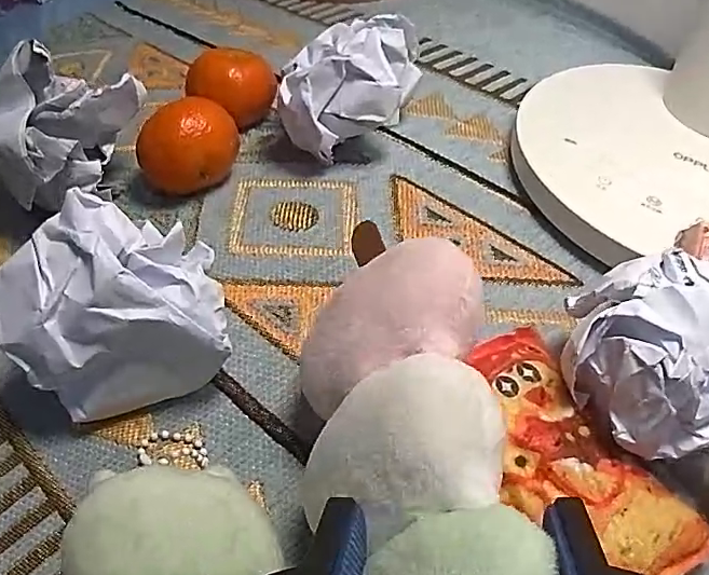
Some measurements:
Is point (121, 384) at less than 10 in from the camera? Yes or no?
Yes

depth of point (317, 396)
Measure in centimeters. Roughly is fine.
16 cm

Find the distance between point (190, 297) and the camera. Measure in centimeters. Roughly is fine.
17 cm

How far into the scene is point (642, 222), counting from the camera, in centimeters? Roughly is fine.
22 cm

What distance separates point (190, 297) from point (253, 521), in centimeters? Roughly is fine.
6 cm

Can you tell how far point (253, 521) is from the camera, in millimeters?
139 mm

